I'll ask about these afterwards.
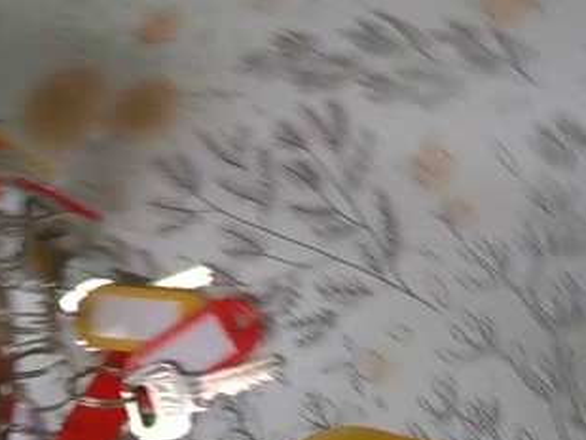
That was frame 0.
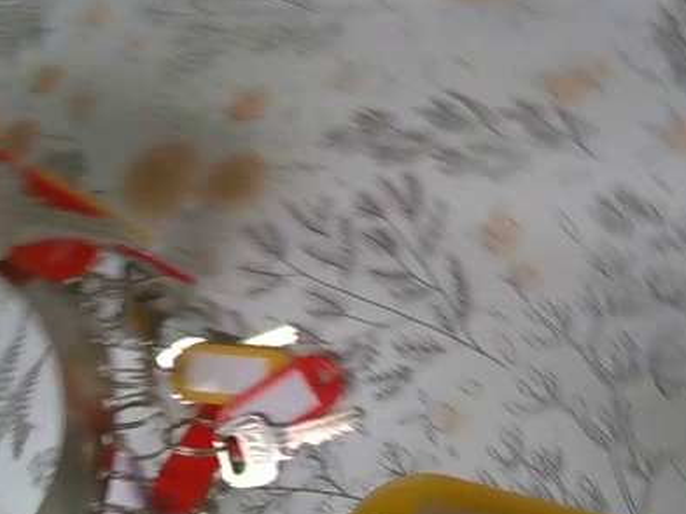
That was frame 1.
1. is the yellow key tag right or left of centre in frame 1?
left
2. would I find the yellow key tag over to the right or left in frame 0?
left
